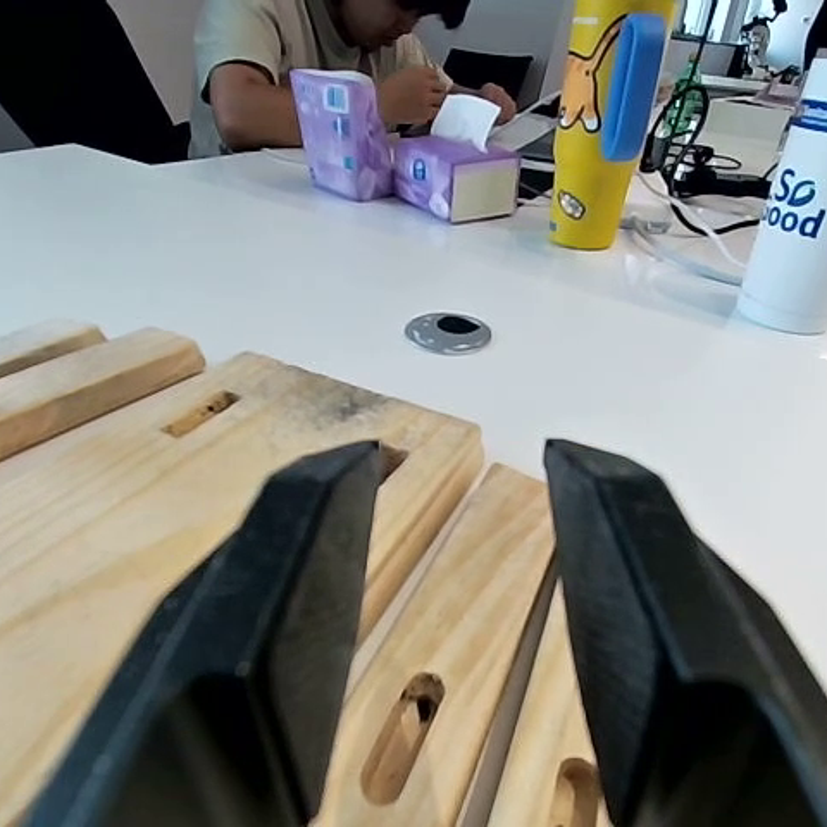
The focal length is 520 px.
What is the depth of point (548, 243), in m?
0.527
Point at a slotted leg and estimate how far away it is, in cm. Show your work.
Position in the image: (440, 674)
Edge pixels: (385, 637), (504, 679)
Span in pixels = √((504 − 385)² + (679 − 637)²) = 126 px
Real span ≈ 3.5 cm
Depth = focal length × real span / span in pixels = 520 × 3.5 / 126 = 14.4 cm
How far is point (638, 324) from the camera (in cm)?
37.7
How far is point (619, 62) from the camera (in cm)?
41.6
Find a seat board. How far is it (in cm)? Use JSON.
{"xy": [149, 502], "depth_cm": 18.0}
